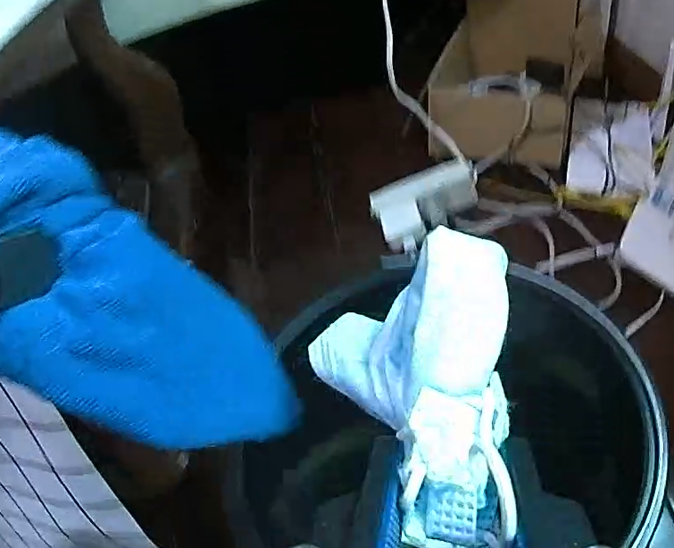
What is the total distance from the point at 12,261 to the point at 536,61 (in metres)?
0.889

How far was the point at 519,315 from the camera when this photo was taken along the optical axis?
0.338 meters

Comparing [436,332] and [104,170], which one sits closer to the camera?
[436,332]

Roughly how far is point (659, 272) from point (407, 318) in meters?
0.538

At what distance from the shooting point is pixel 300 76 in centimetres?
108.8

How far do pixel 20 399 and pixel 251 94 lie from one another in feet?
2.957

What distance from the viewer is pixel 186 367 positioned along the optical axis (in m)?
0.147

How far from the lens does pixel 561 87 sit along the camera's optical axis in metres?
0.795

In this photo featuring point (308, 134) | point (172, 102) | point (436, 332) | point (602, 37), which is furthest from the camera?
point (308, 134)

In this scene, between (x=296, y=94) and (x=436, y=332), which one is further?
(x=296, y=94)

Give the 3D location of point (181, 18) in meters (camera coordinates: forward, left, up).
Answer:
(0.727, 0.243, 0.374)

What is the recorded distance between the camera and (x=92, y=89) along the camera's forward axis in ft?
2.214

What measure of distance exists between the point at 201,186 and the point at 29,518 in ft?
1.733

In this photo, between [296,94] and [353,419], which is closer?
[353,419]

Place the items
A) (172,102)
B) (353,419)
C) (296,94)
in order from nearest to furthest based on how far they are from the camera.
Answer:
(353,419) → (172,102) → (296,94)

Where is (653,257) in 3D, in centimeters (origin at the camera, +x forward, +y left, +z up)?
(54.7, -35.5, 2.3)

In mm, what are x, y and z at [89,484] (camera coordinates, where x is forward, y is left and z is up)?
(329, 175, -136)

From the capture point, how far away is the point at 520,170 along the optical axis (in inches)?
28.78

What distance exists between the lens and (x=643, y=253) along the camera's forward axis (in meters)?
0.549

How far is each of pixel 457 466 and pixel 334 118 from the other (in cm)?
89.6

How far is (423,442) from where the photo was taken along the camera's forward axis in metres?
0.104

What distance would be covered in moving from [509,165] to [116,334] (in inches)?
27.41

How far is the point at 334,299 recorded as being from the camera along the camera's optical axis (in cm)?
34.4
